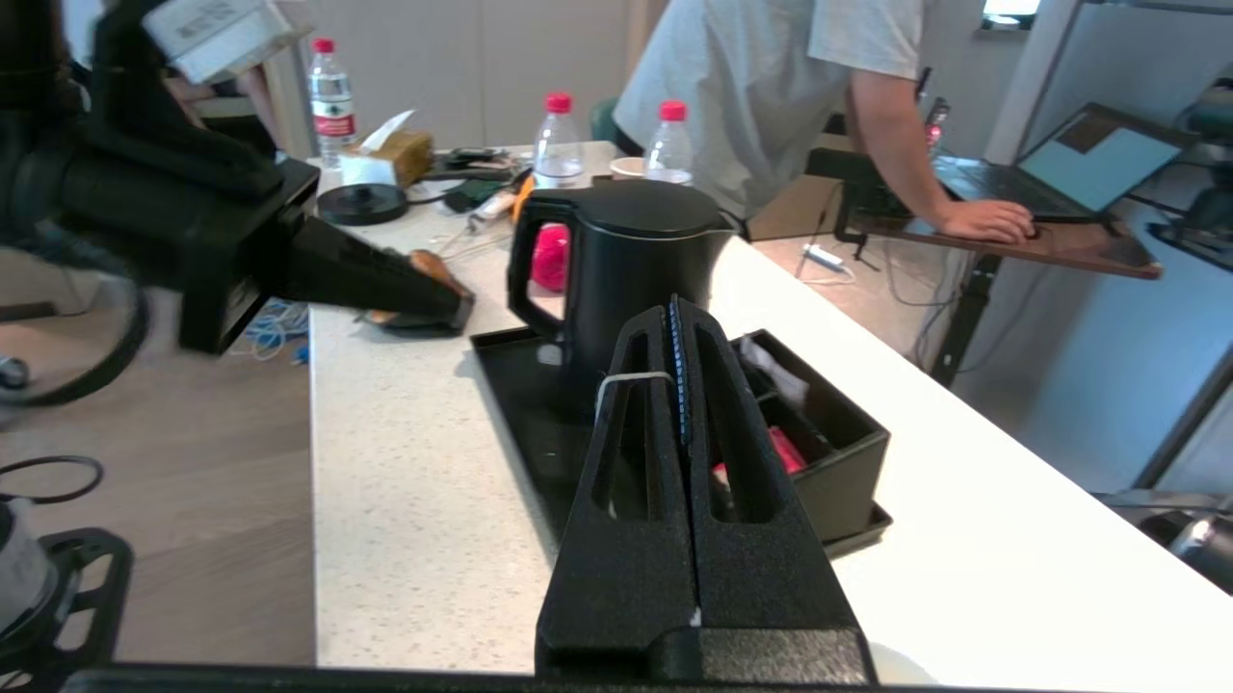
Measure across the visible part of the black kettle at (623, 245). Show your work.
Physical size ≈ 20.2 cm
Opposite edges: (527, 323), (693, 189)
Apparent size = sqrt((693 - 527)^2 + (323 - 189)^2) = 213 px
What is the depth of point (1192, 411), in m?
1.277
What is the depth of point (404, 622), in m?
0.396
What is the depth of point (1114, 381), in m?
1.399
